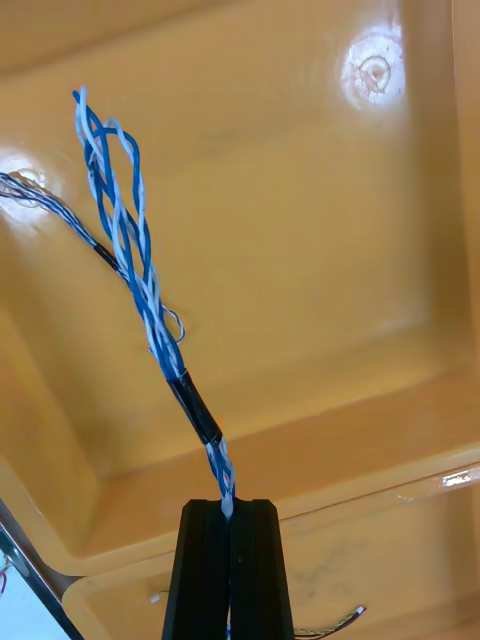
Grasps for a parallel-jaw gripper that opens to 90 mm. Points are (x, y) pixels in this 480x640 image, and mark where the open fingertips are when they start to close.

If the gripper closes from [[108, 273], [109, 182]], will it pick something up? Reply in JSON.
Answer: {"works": false, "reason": "slips"}

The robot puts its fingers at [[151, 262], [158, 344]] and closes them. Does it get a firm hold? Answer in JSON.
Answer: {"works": true}

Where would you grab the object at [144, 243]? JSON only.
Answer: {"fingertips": [[99, 306], [199, 318]]}

